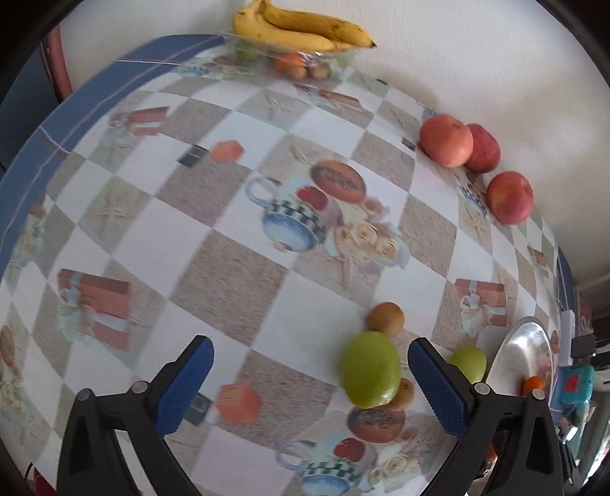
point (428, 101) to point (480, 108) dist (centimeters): 10
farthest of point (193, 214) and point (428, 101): point (428, 101)
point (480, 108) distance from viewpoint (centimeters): 25
